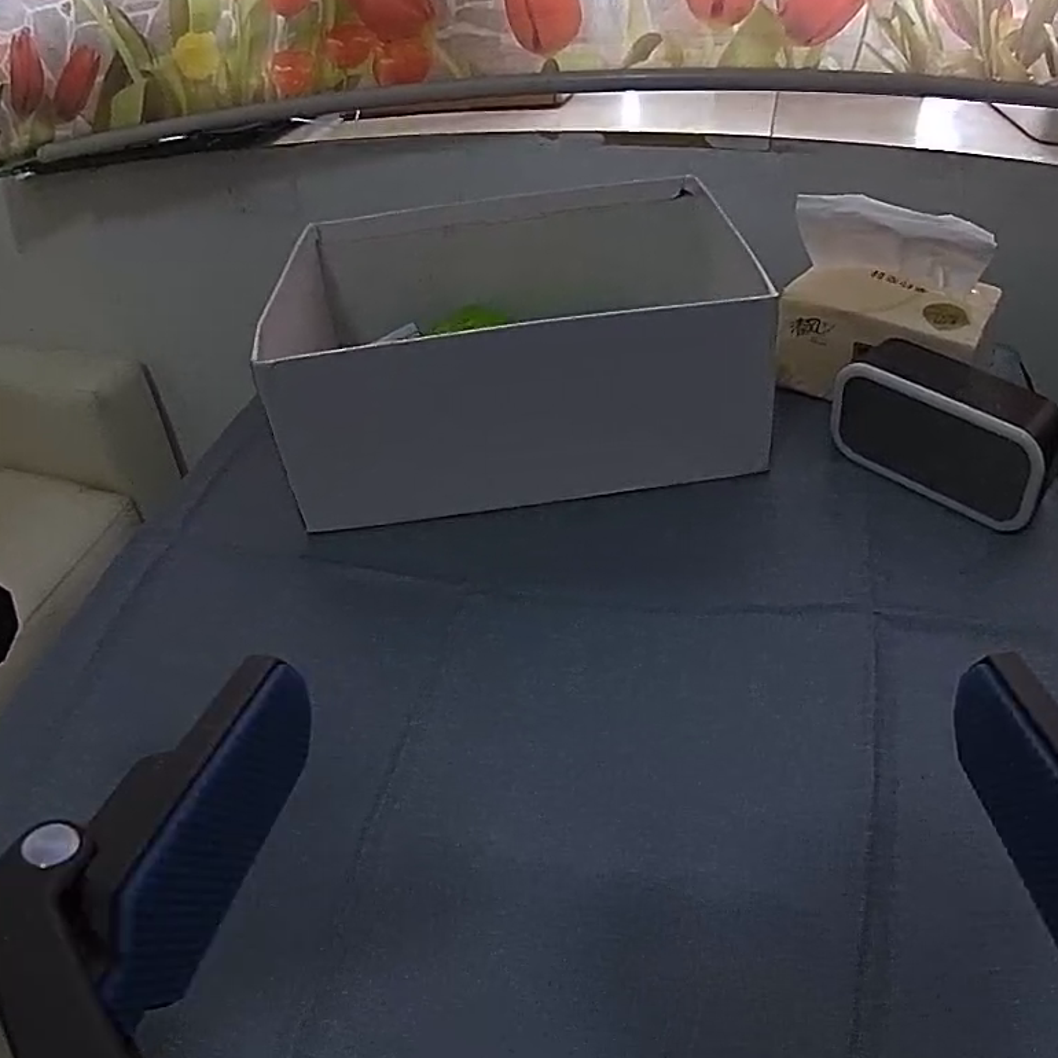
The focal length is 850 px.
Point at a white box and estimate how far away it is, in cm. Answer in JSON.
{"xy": [635, 375], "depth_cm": 45.4}
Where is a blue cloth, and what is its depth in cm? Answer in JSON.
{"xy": [635, 921], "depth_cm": 28.9}
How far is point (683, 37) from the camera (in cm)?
61.2
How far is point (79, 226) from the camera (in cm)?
84.6
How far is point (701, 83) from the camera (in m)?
0.629
